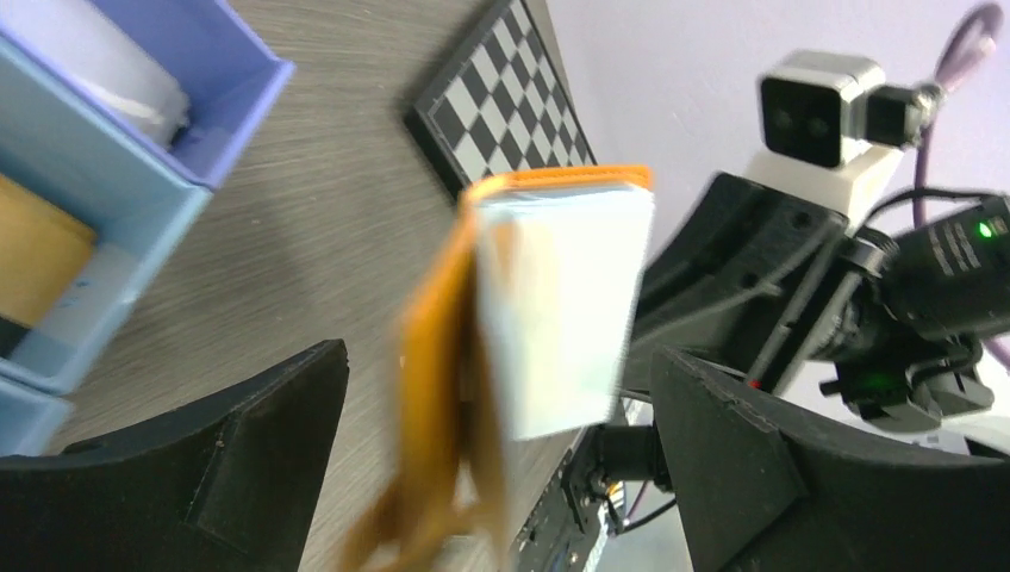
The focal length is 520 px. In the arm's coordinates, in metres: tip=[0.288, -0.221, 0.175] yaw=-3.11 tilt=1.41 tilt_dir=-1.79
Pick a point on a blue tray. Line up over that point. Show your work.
Blue tray: at (72, 157)
Where the gripper would land: (488, 351)
Offset right in the picture: about -0.081 m
Offset up in the picture: about 0.063 m
Picture right, in the arm's axes = (cos(yaw), sin(yaw)) = (cos(-3.11), sin(-3.11)) = (-1.000, -0.032)
Picture up, in the arm's axes = (-sin(yaw), cos(yaw)) = (0.032, -1.000)
Move = offset right * picture right + offset up * picture up = -0.081 * (-1.000, -0.032) + 0.063 * (0.032, -1.000) = (0.083, -0.060) m
Goal = tip + move = (0.288, -0.221) + (0.083, -0.060) = (0.371, -0.281) m
Length of the move = sqrt(0.083^2 + (-0.060)^2) = 0.102 m
Already lined up (within 0.02 m)? 0.102 >= 0.02, so no
